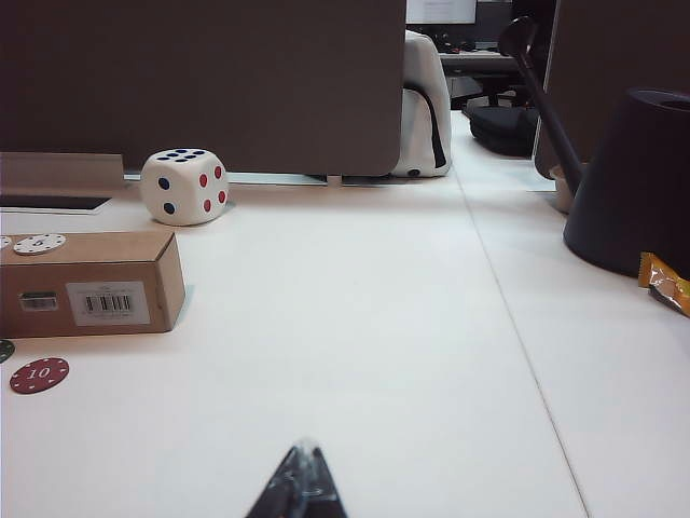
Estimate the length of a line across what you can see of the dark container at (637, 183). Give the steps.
Physical size ≈ 18.0 cm
Edge pixels: (626, 96), (626, 275)
Size in pixels = 275 − 96 = 179 px
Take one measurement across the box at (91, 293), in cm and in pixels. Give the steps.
Physical size ≈ 8.8 cm
Edge pixels: (89, 233), (93, 334)
Size in pixels = √((93 − 89)² + (334 − 233)²) = 101 px
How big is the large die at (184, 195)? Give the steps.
Physical size ≈ 10.1 cm
Edge pixels: (184, 149), (184, 226)
Size in pixels = 226 − 149 = 77 px
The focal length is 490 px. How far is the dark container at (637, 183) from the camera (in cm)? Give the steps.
Distance from the camera = focal length × physical size ÷ size in pixels = 490 × 18.0 ÷ 179 = 49.3 cm
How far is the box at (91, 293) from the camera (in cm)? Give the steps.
Distance from the camera = focal length × physical size ÷ size in pixels = 490 × 8.8 ÷ 101 = 42.7 cm
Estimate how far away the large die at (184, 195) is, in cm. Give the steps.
Distance from the camera = focal length × physical size ÷ size in pixels = 490 × 10.1 ÷ 77 = 64.3 cm
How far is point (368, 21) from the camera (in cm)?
65.9
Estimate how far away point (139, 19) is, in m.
0.68
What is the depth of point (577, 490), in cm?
27.7
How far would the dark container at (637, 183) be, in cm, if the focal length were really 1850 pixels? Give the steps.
Distance from the camera = focal length × physical size ÷ size in pixels = 1850 × 18.0 ÷ 179 = 186.0 cm
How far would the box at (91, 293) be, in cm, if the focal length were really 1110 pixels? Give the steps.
Distance from the camera = focal length × physical size ÷ size in pixels = 1110 × 8.8 ÷ 101 = 96.7 cm
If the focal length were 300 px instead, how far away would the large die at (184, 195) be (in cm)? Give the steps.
Distance from the camera = focal length × physical size ÷ size in pixels = 300 × 10.1 ÷ 77 = 39.4 cm
